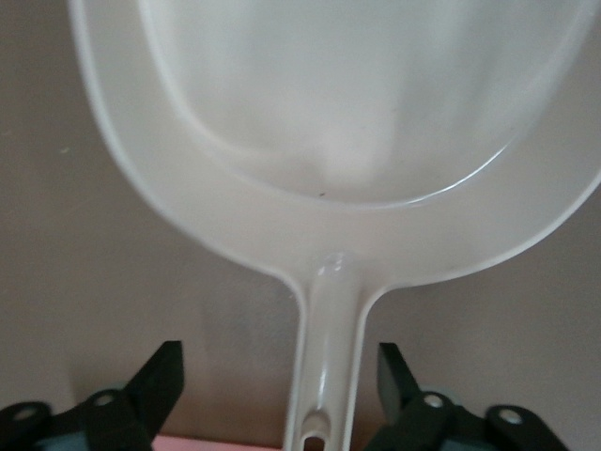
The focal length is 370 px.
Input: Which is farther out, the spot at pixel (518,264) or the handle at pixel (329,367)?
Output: the spot at pixel (518,264)
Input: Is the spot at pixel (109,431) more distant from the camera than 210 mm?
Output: no
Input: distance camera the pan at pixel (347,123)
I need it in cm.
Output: approximately 19 cm
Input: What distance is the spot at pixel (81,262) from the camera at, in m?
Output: approximately 0.24 m
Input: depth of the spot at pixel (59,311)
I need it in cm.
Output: approximately 25 cm
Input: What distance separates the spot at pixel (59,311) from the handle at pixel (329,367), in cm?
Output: approximately 20 cm
